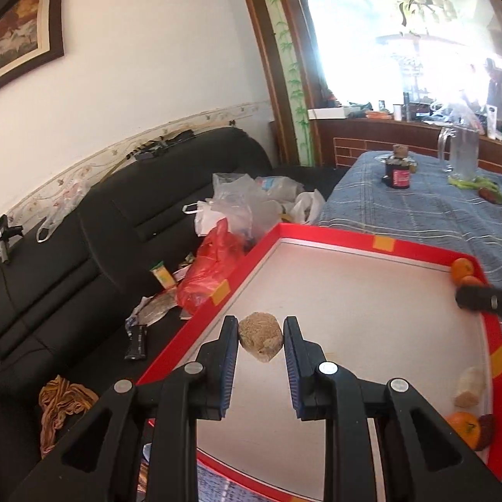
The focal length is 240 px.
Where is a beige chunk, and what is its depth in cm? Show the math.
Position in the image: (259, 330)
Endpoints: (246, 349), (276, 319)
Span in pixels = √((276 − 246)² + (349 − 319)²) = 42 px
Physical span ≈ 2.2 cm
Depth = focal length × physical span ÷ span in pixels = 240 × 2.2 ÷ 42 = 12.6 cm
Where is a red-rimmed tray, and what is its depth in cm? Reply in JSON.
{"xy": [373, 299], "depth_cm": 20.9}
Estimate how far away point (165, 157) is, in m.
0.92
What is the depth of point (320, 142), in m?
1.21
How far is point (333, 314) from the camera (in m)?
0.20
